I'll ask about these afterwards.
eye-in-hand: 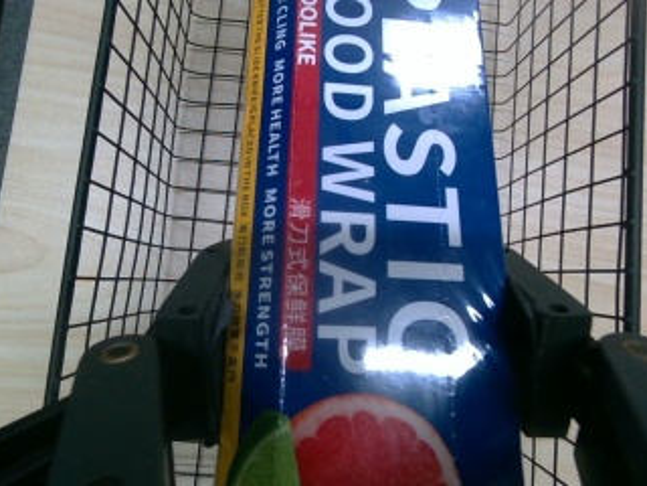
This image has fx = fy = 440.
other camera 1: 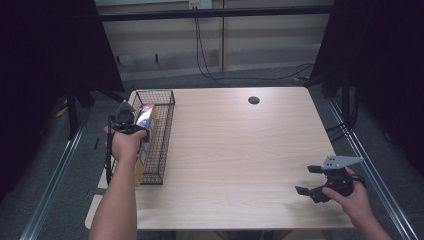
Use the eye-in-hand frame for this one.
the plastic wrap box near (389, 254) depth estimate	3.2 inches
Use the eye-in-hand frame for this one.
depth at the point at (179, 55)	7.6 inches
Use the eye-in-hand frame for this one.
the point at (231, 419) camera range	2.9 inches
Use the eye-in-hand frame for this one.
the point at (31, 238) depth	7.2 inches
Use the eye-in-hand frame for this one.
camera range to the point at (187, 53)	7.6 inches
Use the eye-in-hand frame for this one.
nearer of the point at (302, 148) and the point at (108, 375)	the point at (108, 375)
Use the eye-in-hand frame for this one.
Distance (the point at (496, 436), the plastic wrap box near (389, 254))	1.4 inches
